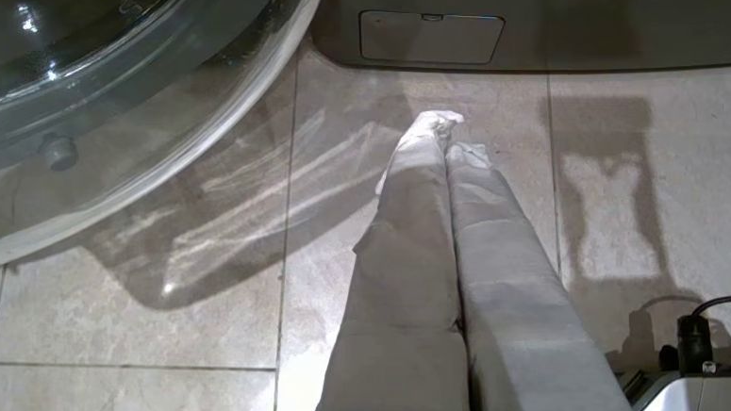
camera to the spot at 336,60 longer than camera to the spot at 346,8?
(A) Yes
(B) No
A

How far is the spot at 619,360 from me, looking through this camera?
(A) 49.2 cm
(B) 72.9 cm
B

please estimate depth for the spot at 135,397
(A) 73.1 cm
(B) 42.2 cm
A

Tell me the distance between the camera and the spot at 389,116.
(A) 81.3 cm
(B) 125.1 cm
A

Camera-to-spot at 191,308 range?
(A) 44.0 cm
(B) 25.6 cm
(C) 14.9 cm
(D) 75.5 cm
D

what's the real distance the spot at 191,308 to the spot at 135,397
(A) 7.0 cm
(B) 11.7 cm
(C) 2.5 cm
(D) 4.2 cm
B

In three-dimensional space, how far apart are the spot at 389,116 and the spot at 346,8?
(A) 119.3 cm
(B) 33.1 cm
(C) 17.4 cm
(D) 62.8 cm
C

